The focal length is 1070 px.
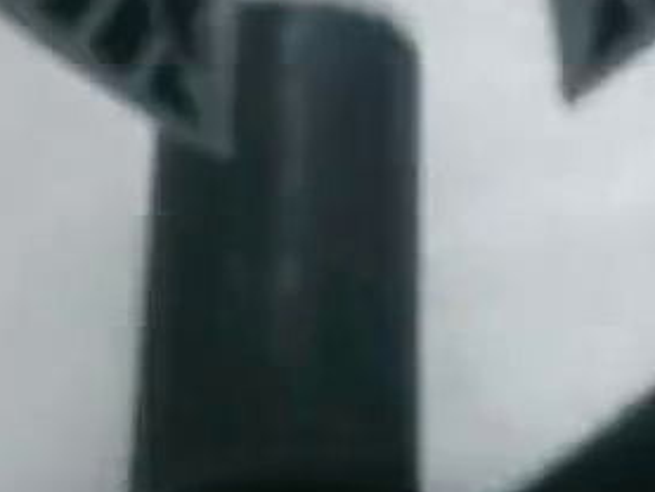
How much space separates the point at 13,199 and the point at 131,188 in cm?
1.9

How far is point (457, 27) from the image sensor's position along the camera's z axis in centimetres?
14.3

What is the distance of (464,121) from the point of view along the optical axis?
14.7cm

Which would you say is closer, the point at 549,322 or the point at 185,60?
the point at 185,60

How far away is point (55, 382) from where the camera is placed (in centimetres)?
17.0

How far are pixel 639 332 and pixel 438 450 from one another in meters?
0.035

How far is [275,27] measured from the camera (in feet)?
0.423

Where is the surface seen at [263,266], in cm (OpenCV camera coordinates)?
(-0.8, 0.2, 13.2)

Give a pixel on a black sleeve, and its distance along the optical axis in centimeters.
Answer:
(282, 294), 13.2 centimeters

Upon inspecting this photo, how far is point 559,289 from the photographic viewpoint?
0.154 metres

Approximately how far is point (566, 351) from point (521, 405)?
0.011m

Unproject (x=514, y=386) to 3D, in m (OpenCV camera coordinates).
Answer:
(0.028, 0.021, 0.160)

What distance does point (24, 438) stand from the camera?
175 millimetres

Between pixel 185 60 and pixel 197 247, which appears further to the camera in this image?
pixel 197 247

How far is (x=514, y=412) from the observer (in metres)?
0.161

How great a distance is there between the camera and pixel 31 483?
178 mm
